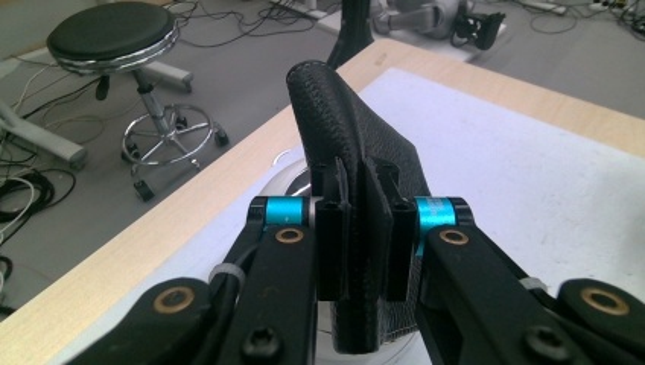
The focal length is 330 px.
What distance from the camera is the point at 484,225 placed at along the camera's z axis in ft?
1.041

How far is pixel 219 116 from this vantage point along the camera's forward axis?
1.440 metres

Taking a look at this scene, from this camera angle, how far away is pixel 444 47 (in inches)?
69.67

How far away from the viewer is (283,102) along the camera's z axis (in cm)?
150.8

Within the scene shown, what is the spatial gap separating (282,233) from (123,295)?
268 mm

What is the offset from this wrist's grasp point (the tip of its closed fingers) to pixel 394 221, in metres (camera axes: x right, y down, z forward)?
(0.008, 0.002, -0.033)

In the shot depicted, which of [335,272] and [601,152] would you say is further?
[601,152]

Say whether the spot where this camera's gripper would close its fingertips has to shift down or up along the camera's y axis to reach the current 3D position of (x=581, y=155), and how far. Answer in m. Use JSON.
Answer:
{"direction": "up", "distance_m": 0.038}

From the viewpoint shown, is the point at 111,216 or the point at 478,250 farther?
the point at 111,216

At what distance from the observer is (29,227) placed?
1.082 metres

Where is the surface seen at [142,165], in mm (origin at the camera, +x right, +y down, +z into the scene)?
(-643, -63, 1171)

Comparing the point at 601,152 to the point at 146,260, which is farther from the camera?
the point at 601,152

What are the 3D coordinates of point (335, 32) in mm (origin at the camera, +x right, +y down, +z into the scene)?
(75, -890, 1953)

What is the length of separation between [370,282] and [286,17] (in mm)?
2282

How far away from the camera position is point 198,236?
0.310 m

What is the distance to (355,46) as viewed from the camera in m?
1.295

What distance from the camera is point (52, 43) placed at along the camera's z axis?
815 millimetres

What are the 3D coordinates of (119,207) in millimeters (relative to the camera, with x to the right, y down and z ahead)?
(-700, 86, 1131)

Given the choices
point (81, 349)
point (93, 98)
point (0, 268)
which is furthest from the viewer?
point (93, 98)

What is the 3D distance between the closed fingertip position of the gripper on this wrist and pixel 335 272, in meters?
0.032

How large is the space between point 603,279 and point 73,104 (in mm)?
1901

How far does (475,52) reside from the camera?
1.767m

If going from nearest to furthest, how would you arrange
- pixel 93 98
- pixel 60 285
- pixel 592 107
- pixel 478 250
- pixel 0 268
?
1. pixel 478 250
2. pixel 60 285
3. pixel 592 107
4. pixel 0 268
5. pixel 93 98

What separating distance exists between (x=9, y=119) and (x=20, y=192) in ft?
1.089

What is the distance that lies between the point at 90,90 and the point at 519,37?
2343mm

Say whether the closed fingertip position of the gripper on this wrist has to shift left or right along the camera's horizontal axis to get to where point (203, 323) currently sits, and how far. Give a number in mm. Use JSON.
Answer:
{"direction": "left", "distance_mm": 29}

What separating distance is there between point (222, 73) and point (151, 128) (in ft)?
1.678
